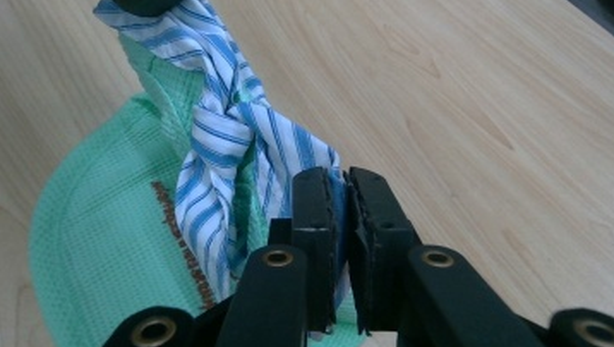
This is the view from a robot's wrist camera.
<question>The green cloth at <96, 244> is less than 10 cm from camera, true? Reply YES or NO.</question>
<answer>NO</answer>
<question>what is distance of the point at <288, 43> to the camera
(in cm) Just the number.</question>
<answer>26.5</answer>
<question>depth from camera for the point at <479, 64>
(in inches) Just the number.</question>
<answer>11.2</answer>
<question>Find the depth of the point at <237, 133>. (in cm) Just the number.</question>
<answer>9.9</answer>
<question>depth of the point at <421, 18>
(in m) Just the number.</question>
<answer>0.301</answer>
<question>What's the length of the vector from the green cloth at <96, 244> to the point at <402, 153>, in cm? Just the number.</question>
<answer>17.7</answer>
